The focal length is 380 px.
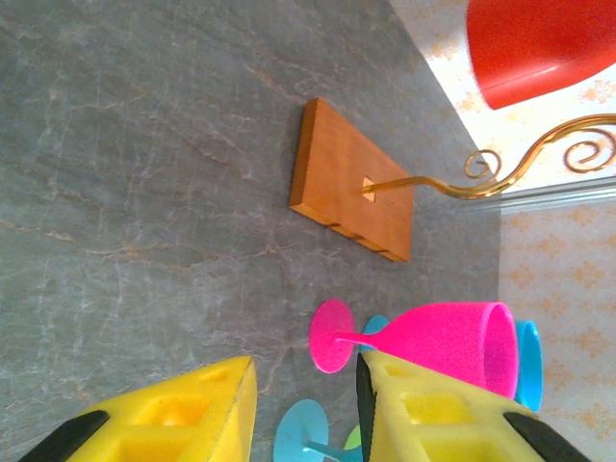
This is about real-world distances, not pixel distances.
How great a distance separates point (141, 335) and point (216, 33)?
253 millimetres

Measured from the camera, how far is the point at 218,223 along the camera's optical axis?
308mm

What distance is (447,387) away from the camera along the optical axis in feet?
0.235

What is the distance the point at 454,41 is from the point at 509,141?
285 millimetres

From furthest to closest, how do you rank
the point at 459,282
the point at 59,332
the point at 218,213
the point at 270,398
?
the point at 459,282, the point at 270,398, the point at 218,213, the point at 59,332

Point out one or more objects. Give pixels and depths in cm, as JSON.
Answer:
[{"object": "red bowl", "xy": [539, 43], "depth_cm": 23.1}]

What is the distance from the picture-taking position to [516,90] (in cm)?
25.5

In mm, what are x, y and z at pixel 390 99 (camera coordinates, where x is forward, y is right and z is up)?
(548, 126, 192)

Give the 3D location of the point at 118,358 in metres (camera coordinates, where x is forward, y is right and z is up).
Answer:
(0.241, -0.118, -0.081)

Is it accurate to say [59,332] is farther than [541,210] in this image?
No

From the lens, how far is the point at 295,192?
14.44 inches

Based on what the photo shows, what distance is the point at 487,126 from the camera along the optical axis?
2.543 ft

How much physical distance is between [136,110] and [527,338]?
0.409 meters

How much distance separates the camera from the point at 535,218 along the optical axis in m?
0.920

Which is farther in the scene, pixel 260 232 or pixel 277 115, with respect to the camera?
pixel 277 115

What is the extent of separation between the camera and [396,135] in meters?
0.550

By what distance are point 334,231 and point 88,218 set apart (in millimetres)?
250

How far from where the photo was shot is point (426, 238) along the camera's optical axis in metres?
0.591
